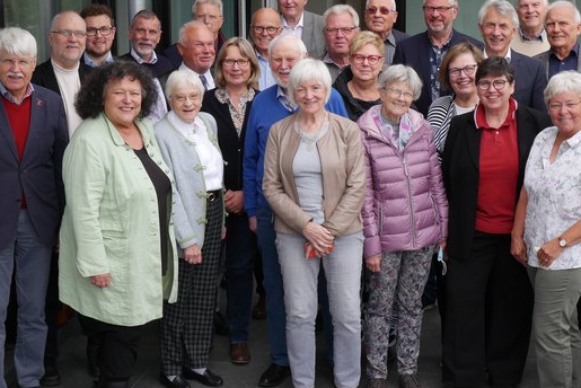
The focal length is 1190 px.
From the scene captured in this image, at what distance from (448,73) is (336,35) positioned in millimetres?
958

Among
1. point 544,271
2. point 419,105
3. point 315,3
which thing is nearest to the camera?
point 544,271

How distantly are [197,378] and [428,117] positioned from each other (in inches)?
65.0

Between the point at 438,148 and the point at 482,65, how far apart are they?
53cm

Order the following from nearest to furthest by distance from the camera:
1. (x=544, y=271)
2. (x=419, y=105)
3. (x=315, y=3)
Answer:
1. (x=544, y=271)
2. (x=419, y=105)
3. (x=315, y=3)

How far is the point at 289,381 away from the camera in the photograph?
18.8 ft

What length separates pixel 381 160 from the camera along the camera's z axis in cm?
516

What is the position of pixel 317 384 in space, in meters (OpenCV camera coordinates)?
(0.13, 0.90, 5.66)

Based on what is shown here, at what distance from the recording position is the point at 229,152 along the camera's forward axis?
5.80 meters

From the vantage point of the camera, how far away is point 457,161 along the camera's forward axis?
5.14 meters

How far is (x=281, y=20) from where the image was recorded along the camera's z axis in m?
6.71

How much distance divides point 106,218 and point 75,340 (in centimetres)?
163

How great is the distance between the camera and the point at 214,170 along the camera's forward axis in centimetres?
545

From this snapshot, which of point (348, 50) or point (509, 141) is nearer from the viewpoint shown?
point (509, 141)

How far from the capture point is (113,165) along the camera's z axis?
4.87m

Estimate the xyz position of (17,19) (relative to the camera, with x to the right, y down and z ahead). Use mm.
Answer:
(-1396, -892, 6097)

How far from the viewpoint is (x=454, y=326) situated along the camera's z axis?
5.40 metres

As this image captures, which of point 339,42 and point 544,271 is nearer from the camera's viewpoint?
point 544,271

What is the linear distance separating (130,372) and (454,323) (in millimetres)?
1460

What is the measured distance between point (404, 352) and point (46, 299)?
171cm

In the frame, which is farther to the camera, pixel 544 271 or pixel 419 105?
pixel 419 105

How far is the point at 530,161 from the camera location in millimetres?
4879

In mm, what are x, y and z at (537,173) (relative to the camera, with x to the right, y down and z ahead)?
(1010, -85, 4830)
